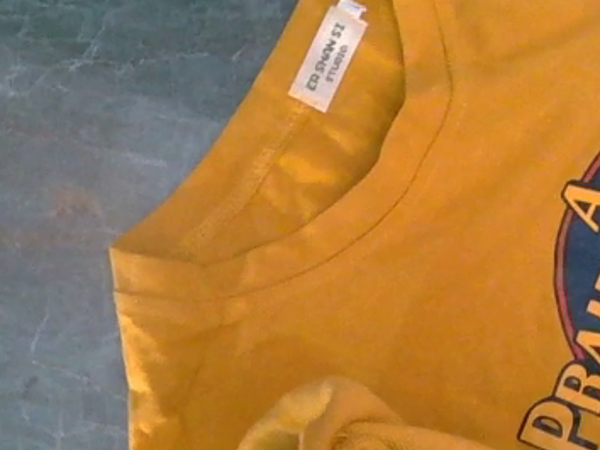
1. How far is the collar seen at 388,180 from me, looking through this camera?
The distance from the camera to the collar seen at 388,180 is 26.4 cm.
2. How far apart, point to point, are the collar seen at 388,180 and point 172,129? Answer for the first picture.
The distance of the collar seen at 388,180 from point 172,129 is about 8.8 cm.
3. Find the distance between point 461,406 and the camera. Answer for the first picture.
From where the picture was taken, point 461,406 is about 25.9 cm away.
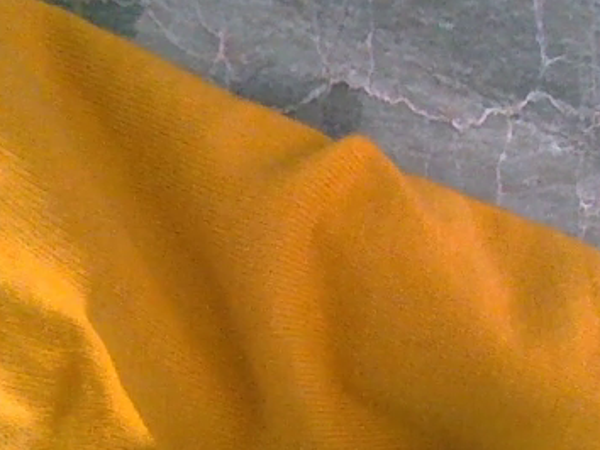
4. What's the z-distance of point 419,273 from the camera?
Seen from the camera, point 419,273 lies at a depth of 8.3 cm.
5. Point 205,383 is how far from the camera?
Point 205,383 lies at roughly 8.1 cm from the camera.
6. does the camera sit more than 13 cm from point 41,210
no
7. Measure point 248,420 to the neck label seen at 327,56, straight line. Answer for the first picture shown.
The distance from point 248,420 to the neck label seen at 327,56 is 14.8 cm.
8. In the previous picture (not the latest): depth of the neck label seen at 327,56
The depth at the neck label seen at 327,56 is 27.3 cm.
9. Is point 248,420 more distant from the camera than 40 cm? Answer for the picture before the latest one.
no
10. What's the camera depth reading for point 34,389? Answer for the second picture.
In camera coordinates, point 34,389 has a depth of 8.1 cm.
